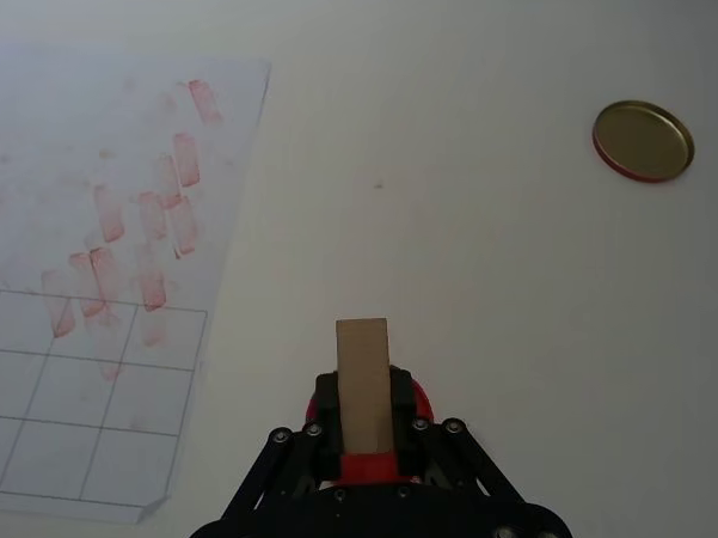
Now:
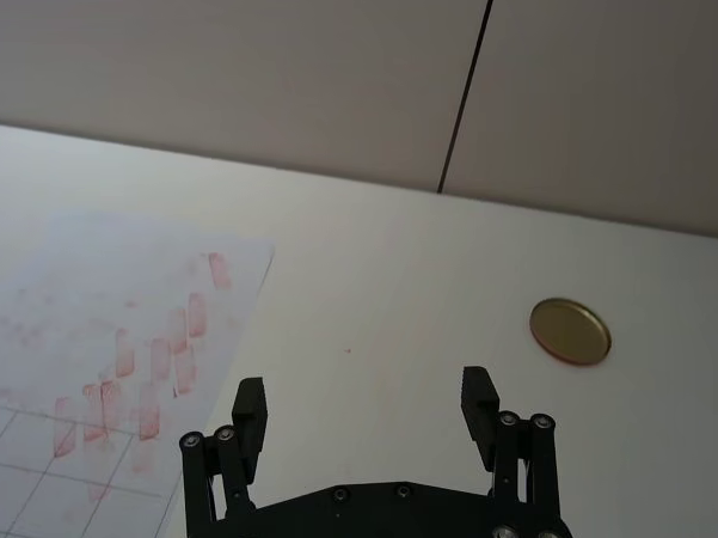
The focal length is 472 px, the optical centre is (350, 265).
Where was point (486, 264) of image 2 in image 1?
[538, 65]
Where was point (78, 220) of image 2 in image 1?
[14, 52]
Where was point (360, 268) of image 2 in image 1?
[379, 82]
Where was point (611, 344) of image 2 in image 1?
[693, 155]
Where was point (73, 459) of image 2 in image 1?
[76, 338]
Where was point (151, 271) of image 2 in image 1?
[120, 111]
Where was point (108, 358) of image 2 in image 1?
[90, 221]
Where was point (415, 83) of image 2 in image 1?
out of view
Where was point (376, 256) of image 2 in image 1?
[399, 65]
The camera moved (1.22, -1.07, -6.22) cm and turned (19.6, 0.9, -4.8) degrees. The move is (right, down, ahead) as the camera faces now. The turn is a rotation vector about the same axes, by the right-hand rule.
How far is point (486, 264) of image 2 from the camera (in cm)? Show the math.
Same point in image 1: (538, 65)
Lens distortion: small
Without the rotation = (538, 65) rotated by (-19.6, -0.9, 4.8) degrees = (524, 252)
Disparity in x = 524 - 486 = 38 px
Pixels from centre = 524 - 350 = 174 px
Depth = (focal length * move right - pixels from centre * move ahead) / disparity = (472 * 1.22 - 174 * (-6.22)) / 38 = (575.84 - (-1082.28)) / 38 = 1658.12 / 38 = 43.6 cm
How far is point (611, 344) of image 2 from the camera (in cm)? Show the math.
Same point in image 1: (693, 155)
Lens distortion: small
Without the rotation = (693, 155) rotated by (-19.6, -0.9, 4.8) degrees = (680, 347)
Disparity in x = 680 - 611 = 69 px
Pixels from centre = 680 - 350 = 330 px
Depth = (focal length * move right - pixels from centre * move ahead) / disparity = (472 * 1.22 - 330 * (-6.22)) / 69 = (575.84 - (-2052.6)) / 69 = 2628.44 / 69 = 38.1 cm
